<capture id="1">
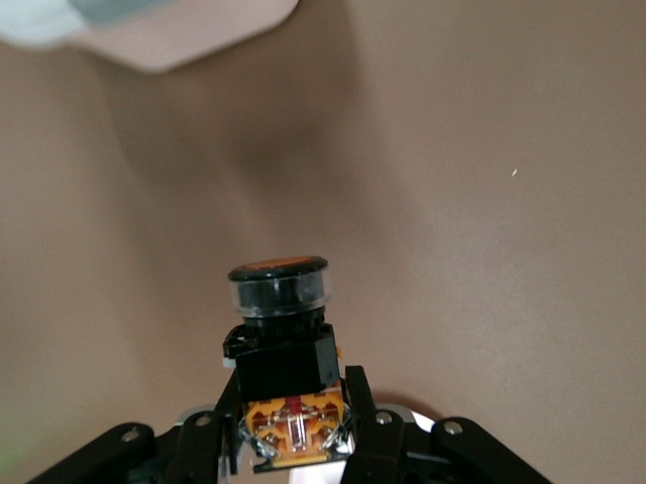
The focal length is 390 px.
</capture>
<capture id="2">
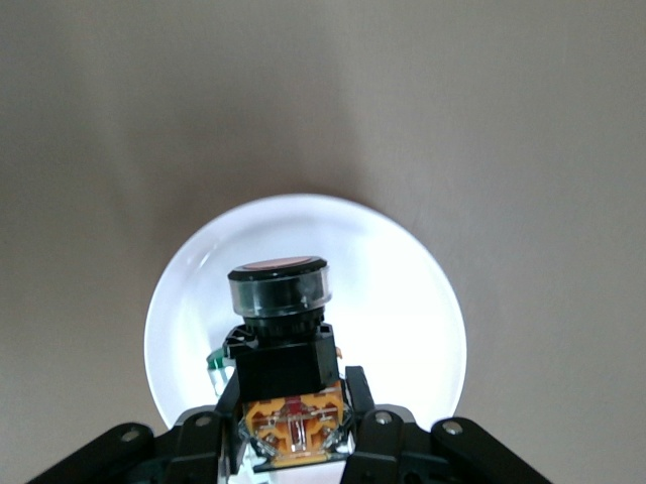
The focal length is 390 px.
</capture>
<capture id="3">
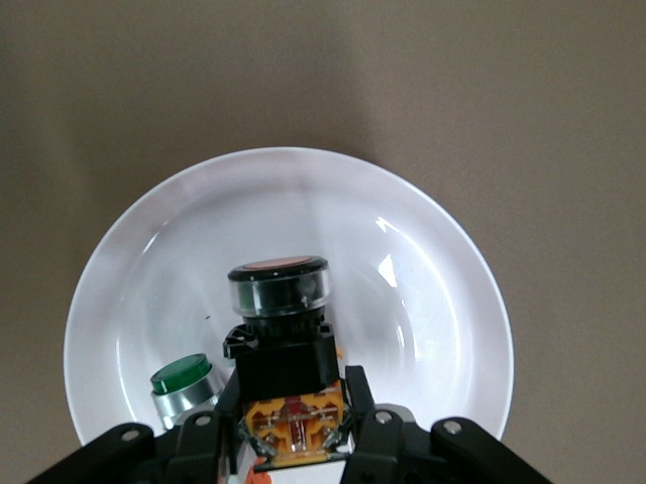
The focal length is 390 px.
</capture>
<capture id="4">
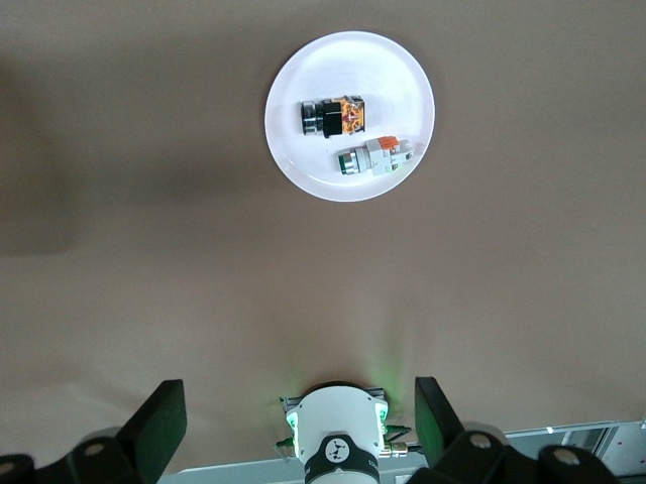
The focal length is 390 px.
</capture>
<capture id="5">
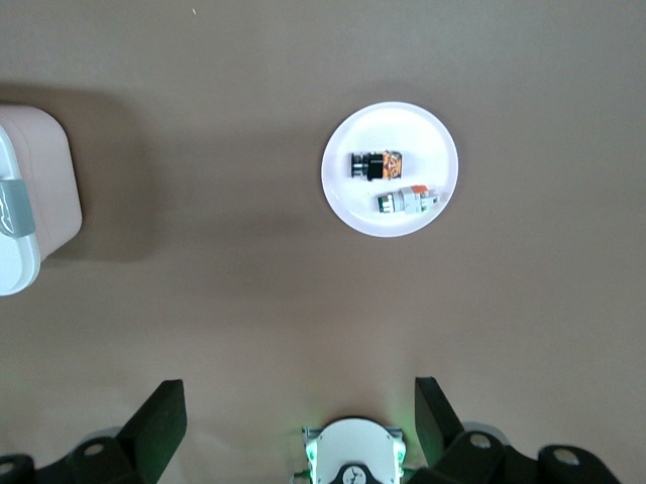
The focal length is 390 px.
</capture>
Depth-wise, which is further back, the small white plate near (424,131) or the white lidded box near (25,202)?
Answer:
The more distant is the small white plate.
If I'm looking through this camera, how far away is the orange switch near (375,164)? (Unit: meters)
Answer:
The depth is 0.517 meters.
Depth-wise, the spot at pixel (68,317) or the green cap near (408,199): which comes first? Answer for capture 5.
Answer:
The green cap near (408,199).
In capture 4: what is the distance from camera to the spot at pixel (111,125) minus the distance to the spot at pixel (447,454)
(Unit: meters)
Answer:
by 0.328 meters
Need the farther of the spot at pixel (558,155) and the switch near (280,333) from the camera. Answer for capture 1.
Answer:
The spot at pixel (558,155) sits farther back.
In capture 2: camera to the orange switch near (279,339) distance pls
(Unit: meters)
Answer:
Its depth is about 0.128 meters.
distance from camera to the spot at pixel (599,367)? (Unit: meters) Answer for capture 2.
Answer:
I'd estimate 0.233 meters.
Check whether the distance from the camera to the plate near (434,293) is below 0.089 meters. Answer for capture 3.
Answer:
no
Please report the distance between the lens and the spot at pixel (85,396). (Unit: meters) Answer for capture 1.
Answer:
Roughly 0.433 meters.
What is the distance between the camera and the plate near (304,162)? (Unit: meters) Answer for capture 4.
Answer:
I'd say 0.460 meters.
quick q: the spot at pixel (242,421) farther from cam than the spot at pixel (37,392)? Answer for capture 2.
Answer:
no
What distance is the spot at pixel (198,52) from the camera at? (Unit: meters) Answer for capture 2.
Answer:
Depth: 0.221 meters.
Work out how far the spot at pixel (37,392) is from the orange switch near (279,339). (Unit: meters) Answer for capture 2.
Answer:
Around 0.223 meters, point to point.
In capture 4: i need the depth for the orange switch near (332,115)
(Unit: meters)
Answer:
About 0.408 meters.
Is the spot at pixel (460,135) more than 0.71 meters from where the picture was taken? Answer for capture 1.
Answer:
no
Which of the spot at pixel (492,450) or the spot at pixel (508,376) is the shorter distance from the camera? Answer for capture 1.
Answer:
The closer one is the spot at pixel (492,450).
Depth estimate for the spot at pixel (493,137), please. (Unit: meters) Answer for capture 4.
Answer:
0.457 meters from the camera.
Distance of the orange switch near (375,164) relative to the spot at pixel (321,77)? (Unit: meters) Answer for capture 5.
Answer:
My estimate is 0.133 meters.
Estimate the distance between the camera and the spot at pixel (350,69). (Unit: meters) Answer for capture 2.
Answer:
The depth is 0.219 meters.
